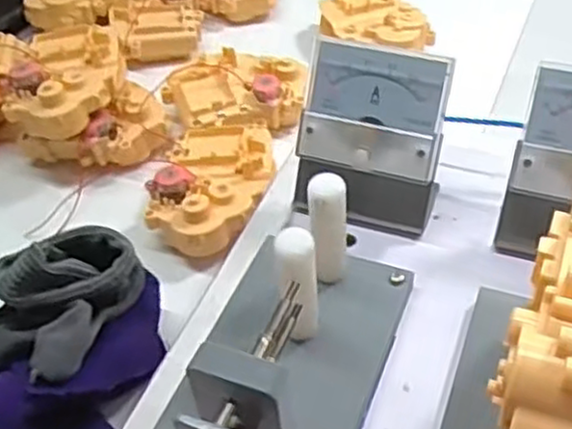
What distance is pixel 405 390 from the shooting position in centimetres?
28.0

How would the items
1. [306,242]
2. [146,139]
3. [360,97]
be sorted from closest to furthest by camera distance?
1. [306,242]
2. [360,97]
3. [146,139]

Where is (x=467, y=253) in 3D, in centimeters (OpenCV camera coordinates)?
(8.4, 1.8, 33.1)

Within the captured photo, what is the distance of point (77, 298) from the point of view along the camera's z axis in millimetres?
329

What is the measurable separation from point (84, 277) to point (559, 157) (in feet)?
0.72

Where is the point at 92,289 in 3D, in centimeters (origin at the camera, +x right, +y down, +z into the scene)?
(-8.9, 3.5, 33.3)

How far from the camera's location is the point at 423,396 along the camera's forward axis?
0.28 m

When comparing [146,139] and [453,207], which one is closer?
[453,207]

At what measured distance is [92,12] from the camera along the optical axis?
0.61 meters

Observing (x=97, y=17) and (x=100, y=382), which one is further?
(x=97, y=17)

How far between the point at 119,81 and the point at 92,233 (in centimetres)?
16.0

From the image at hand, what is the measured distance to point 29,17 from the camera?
60.2 cm

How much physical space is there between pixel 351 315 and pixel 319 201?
53mm

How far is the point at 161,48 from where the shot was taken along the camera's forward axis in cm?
58.4

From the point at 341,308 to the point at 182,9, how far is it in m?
0.37

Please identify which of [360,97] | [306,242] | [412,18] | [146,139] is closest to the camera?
[306,242]

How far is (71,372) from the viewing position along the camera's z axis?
317 millimetres

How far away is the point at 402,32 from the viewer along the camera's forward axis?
1.773ft

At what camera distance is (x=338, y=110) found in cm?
32.9

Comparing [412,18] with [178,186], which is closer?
[178,186]

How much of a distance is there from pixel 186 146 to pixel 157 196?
0.06 metres

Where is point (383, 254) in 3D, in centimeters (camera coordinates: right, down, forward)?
(4.5, 1.9, 33.1)

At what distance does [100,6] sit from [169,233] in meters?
0.28
